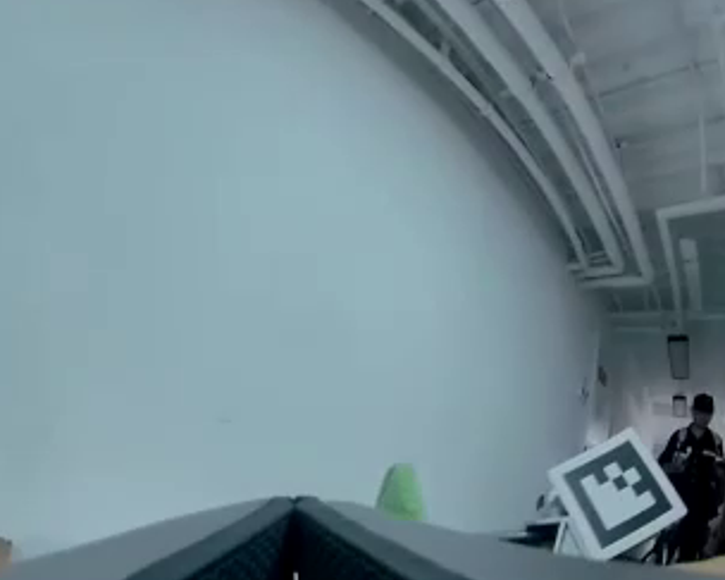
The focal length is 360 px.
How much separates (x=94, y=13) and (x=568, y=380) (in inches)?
119.38

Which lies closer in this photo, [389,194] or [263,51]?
[263,51]

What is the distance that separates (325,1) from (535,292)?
178.5 cm

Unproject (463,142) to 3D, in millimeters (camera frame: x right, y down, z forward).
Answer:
(503, -714, 1721)

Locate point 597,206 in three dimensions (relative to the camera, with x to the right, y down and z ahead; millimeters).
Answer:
(1382, -498, 2003)

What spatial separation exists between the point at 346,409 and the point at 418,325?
42.2 cm

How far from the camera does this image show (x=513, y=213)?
1994 mm

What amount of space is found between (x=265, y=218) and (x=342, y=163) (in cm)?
36.3

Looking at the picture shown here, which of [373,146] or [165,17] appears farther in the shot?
[373,146]

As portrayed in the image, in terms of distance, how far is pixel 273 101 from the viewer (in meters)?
1.002

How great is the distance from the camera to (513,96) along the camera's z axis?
5.468ft

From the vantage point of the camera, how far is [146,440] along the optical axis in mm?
640

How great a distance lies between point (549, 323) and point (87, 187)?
7.789 ft

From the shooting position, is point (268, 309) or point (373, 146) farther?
point (373, 146)

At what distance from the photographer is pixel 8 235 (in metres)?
0.507

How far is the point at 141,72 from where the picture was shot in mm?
743

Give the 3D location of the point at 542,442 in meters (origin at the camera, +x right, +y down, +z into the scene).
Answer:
(1.105, 0.878, 2.000)

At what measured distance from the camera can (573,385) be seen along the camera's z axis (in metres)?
2.438

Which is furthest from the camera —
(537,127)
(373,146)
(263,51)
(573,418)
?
(573,418)

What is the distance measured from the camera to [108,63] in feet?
2.247

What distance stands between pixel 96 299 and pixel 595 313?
3.466m

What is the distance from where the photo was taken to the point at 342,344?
3.427ft

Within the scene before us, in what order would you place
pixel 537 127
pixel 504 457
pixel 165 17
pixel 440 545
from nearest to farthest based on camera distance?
pixel 440 545 < pixel 165 17 < pixel 504 457 < pixel 537 127
